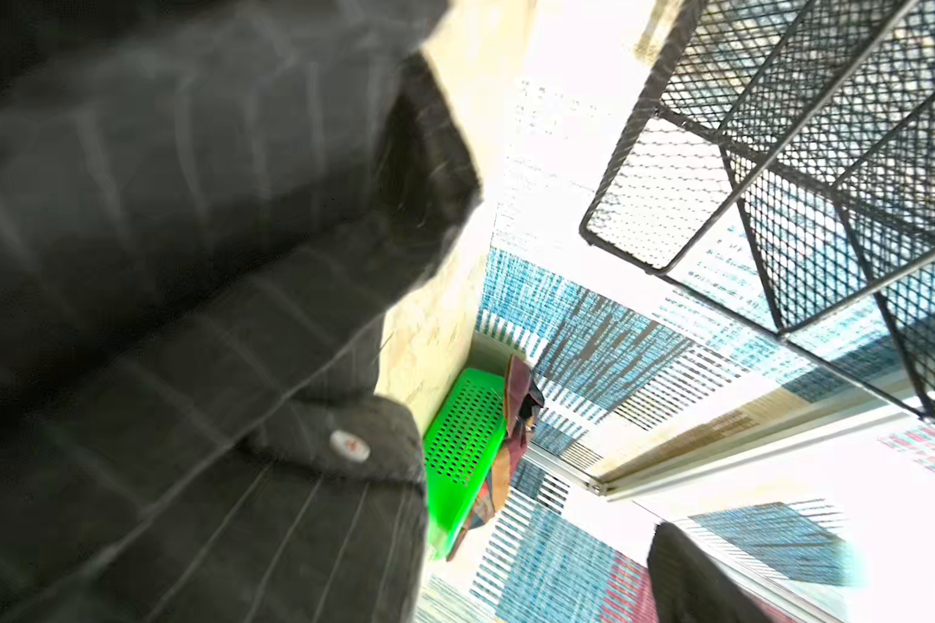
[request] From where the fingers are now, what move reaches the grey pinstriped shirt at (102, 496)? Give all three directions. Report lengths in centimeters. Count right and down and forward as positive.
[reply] (-5.1, -4.2, -2.2)
